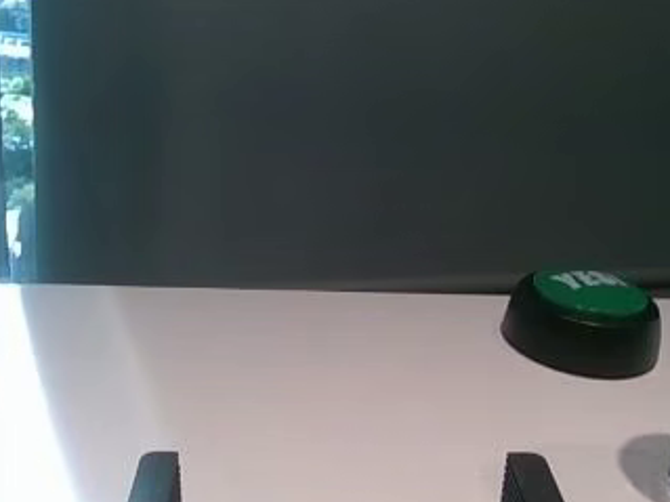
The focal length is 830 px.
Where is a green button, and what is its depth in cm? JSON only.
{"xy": [597, 295], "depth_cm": 45.3}
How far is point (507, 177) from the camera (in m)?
1.069
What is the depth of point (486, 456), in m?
0.365
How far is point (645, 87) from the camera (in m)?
1.061
